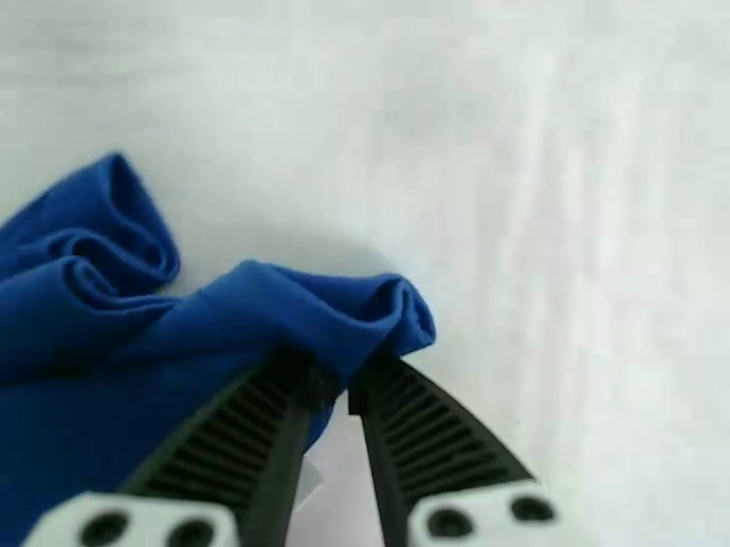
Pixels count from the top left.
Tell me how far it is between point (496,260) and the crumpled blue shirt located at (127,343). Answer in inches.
It's about 3.4in.
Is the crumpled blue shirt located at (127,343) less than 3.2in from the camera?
No
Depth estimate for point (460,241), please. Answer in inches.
About 4.6in from the camera.
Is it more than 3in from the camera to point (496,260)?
Yes
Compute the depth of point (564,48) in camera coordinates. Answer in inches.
Around 4.1in.
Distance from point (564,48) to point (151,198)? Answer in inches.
Looks like 3.8in.
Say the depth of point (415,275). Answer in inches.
Estimated at 4.8in.
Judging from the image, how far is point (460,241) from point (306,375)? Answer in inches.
They're about 1.8in apart.
